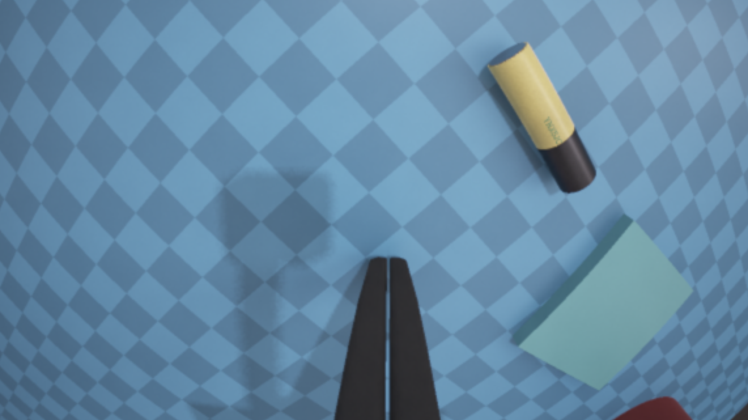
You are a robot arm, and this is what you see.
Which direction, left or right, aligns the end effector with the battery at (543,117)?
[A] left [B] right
[B]
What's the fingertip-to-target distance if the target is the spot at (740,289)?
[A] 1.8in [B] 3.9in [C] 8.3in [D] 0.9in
[C]
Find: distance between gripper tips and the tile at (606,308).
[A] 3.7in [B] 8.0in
[A]
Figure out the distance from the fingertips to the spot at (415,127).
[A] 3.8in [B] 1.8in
[B]
